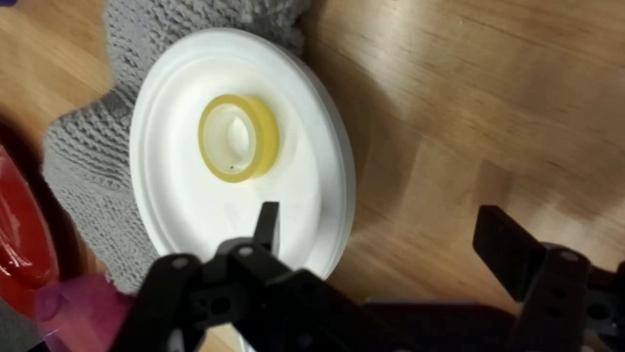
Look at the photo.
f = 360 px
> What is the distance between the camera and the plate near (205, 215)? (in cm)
21.9cm
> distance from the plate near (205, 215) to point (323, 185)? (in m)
0.092m
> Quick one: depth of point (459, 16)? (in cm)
15.4cm
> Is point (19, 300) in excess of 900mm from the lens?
No
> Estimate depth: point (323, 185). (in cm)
16.4cm
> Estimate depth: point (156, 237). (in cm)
22.7cm
